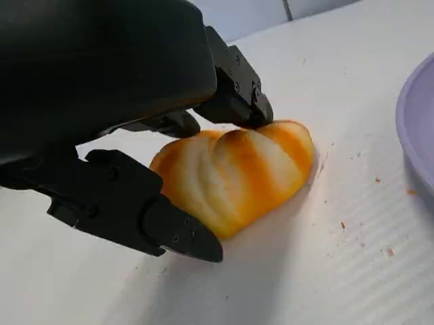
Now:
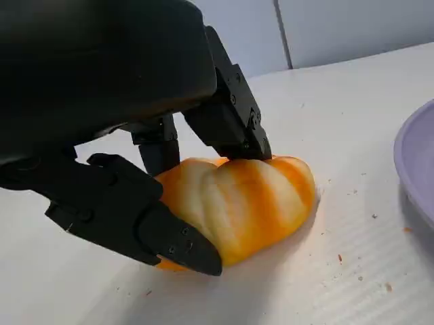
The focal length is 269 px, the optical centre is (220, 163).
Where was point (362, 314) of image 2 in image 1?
[363, 280]
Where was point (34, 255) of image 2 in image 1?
[58, 241]
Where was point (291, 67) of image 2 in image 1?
[290, 18]
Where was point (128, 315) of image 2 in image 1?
[148, 291]
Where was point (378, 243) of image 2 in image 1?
[381, 208]
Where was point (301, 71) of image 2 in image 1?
[301, 22]
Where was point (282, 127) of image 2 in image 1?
[283, 90]
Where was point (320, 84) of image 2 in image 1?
[321, 36]
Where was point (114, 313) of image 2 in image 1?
[135, 291]
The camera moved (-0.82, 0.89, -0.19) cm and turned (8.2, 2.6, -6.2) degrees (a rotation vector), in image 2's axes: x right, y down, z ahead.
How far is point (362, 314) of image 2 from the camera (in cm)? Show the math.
In image 1: (363, 280)
Lens distortion: small
With the camera's turn undone = (363, 280) rotated by (-8.2, -2.6, 6.2) degrees = (342, 341)
Parallax in y = 341 - 314 = 27 px
Pixels from centre = 341 - 163 = 178 px
Depth = (focal length * move down - pixels from centre * move ahead) / parallax = (269 * 0.89 - 178 * (-0.19)) / 27 = (239.41 - (-33.82)) / 27 = 273.23 / 27 = 10.1 cm
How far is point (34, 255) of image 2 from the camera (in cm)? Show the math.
In image 1: (58, 241)
Lens distortion: small
With the camera's turn undone = (58, 241) rotated by (-8.2, -2.6, 6.2) degrees = (22, 267)
Parallax in x = 22 - 34 = -12 px
Pixels from centre = 22 - 220 = -198 px
Depth = (focal length * move right - pixels from centre * move ahead) / parallax = (269 * (-0.82) - (-198) * (-0.19)) / (-12) = (-220.58 - 37.62) / (-12) = -258.2 / (-12) = 21.5 cm
